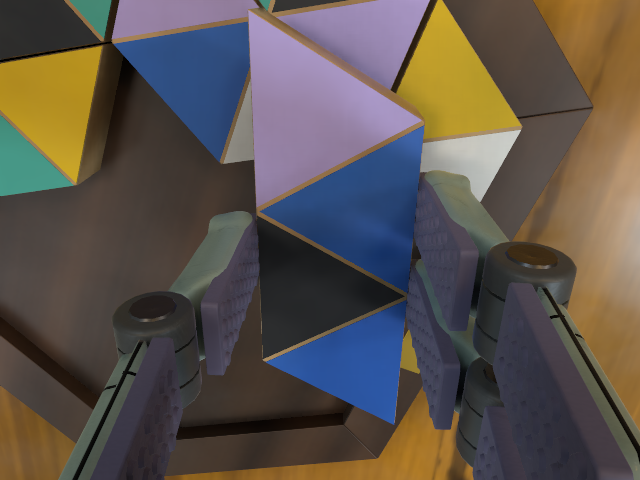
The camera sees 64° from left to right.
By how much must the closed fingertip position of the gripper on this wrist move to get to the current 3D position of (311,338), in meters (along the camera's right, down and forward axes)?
(-0.006, 0.021, 0.023)

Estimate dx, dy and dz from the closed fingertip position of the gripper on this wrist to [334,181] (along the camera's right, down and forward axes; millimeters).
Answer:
(0, -24, 2)

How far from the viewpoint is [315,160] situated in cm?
13.0

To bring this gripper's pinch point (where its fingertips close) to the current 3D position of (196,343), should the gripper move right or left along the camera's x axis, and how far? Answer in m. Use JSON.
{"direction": "left", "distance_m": 0.028}

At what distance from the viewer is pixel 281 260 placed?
5.60 inches

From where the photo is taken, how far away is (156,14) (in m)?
0.153

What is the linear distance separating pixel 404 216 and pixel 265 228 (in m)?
0.037

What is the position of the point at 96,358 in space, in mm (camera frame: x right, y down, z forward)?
(-102, 54, 234)

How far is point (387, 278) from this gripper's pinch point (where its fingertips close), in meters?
0.020

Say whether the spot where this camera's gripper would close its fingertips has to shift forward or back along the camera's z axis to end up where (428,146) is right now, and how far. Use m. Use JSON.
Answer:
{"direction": "forward", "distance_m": 0.037}

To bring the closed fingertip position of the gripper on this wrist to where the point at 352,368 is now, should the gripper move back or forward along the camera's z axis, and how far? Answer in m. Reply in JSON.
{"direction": "forward", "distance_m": 0.027}

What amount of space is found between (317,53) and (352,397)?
10.3cm

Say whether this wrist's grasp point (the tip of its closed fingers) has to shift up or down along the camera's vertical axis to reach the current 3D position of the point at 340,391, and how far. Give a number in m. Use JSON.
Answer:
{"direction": "down", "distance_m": 0.039}

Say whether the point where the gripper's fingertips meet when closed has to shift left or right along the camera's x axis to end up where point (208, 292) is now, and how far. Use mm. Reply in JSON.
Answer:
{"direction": "left", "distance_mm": 26}

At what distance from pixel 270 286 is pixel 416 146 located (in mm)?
56

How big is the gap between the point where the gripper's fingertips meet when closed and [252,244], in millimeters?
23

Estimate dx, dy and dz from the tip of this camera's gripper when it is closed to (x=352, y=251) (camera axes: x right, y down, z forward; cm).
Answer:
(0.5, -0.6, 1.0)

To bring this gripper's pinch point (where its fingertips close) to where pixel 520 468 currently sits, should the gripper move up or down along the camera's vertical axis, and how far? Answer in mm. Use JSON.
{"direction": "down", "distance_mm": 28}

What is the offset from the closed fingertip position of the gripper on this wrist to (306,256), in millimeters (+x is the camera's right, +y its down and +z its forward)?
(-7, -4, 11)

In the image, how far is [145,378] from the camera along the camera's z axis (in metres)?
0.080
